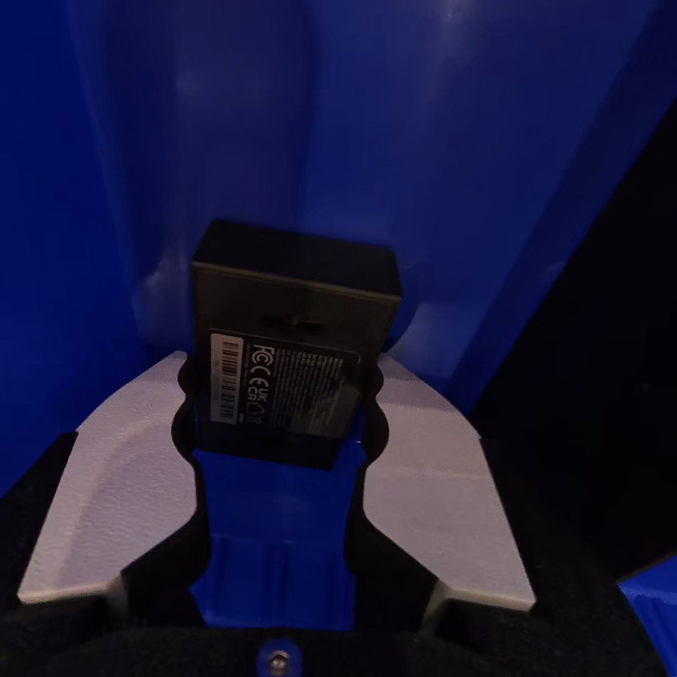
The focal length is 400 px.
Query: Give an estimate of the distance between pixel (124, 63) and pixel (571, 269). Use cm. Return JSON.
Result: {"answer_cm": 12.5}
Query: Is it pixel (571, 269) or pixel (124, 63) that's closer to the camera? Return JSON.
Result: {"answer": "pixel (124, 63)"}
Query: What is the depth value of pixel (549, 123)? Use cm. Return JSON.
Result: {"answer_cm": 10.6}
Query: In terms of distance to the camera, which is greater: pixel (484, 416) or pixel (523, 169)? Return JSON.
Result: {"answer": "pixel (484, 416)"}
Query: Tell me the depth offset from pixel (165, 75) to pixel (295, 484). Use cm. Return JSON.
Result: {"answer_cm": 6.3}
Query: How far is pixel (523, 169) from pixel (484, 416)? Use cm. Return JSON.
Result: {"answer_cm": 8.1}
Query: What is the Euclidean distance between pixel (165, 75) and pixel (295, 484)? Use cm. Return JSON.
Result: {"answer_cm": 13.8}
